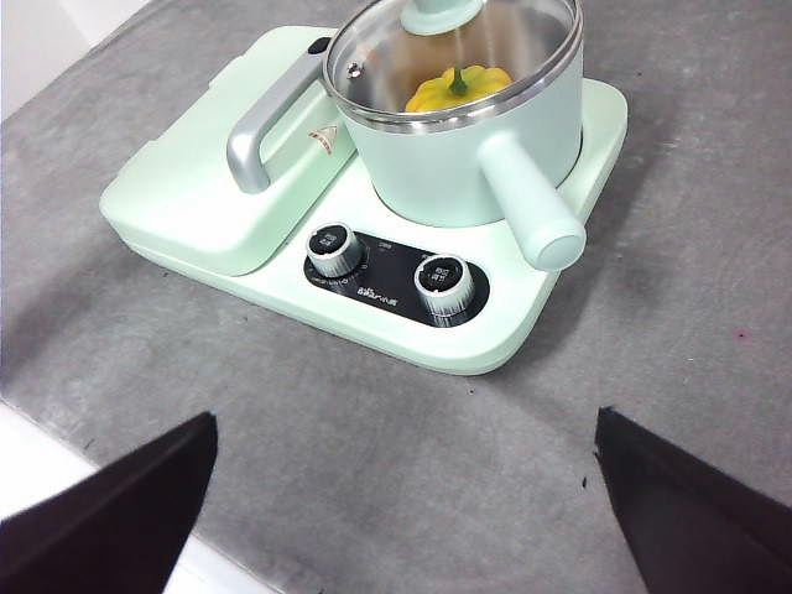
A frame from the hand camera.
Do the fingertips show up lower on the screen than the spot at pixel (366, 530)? No.
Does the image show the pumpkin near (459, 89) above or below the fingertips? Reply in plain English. In the image, the pumpkin near (459, 89) is above the fingertips.
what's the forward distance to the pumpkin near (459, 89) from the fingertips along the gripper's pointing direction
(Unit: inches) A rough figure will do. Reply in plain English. Measured along the approach axis, the fingertips are short of the pumpkin near (459, 89) by 11 inches.
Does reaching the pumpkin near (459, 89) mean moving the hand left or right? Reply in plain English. To center on the pumpkin near (459, 89), the arm must translate right.
